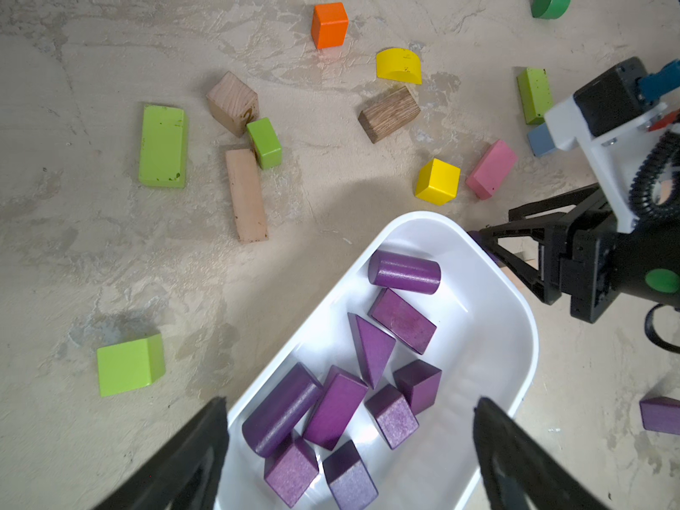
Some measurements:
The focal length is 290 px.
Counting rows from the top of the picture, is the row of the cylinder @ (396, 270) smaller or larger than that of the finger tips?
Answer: smaller
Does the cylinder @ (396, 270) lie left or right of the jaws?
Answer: right
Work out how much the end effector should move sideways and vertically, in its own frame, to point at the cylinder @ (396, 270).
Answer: right by 4 cm, down by 4 cm
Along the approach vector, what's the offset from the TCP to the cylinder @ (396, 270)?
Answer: about 15 cm
